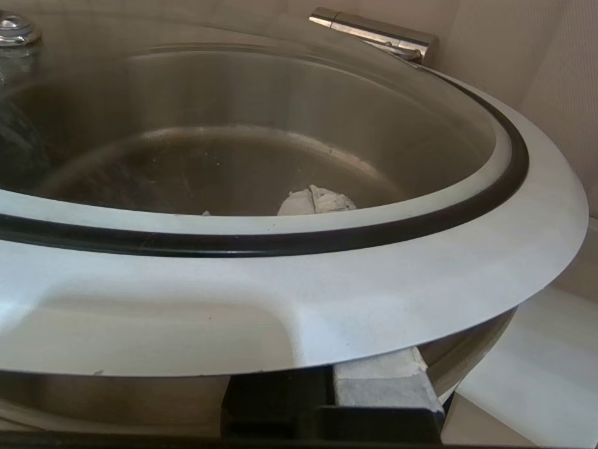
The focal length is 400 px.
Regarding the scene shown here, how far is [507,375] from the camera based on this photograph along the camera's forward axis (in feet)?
0.498

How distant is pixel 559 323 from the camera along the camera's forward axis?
0.161 m

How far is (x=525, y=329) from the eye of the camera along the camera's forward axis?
0.521 ft

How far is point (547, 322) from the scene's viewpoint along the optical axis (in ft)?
0.529

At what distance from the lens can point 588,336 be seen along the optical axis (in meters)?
0.157

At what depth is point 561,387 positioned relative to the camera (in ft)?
0.481

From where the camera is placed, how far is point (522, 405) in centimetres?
14.8
